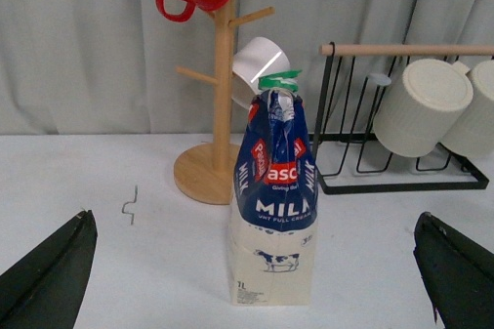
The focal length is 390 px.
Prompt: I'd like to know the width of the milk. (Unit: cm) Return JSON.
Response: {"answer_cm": 7.2}

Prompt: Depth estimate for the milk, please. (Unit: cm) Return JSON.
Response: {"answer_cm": 27.8}

